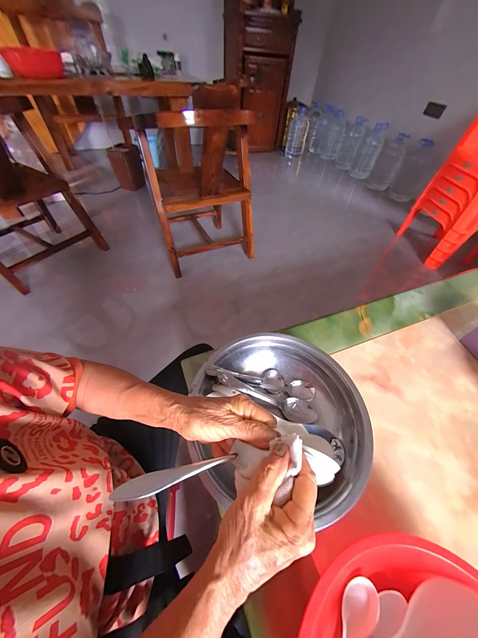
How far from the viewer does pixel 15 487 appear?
0.597 ft

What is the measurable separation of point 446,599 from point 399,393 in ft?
0.86

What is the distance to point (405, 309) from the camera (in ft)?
1.83

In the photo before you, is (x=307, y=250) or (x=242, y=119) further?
(x=307, y=250)

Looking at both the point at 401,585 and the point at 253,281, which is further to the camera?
the point at 253,281

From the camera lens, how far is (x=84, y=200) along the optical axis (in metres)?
1.95

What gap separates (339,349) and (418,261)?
71.56 inches

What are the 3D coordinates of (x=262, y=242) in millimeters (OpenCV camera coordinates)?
(160, -522, 1507)

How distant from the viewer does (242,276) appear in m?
1.34

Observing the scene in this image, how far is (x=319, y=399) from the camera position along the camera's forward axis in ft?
1.26

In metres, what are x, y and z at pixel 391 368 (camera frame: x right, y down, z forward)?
(0.315, 0.101, 0.452)

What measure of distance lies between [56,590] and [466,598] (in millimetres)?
390

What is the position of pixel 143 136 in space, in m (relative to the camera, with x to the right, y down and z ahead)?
(-0.439, -0.835, 1.007)

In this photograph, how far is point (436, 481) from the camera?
0.33 metres

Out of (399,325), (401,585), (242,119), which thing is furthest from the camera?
(242,119)

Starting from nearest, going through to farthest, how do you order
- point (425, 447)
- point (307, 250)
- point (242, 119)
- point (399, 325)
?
point (425, 447), point (399, 325), point (242, 119), point (307, 250)

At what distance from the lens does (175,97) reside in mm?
1608

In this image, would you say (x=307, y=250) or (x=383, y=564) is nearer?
(x=383, y=564)

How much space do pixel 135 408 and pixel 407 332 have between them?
1.903ft

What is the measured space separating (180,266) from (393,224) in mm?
2009

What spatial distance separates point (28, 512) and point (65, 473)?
37 mm

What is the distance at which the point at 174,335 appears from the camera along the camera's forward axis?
1104 millimetres

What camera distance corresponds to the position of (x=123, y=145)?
192.7cm
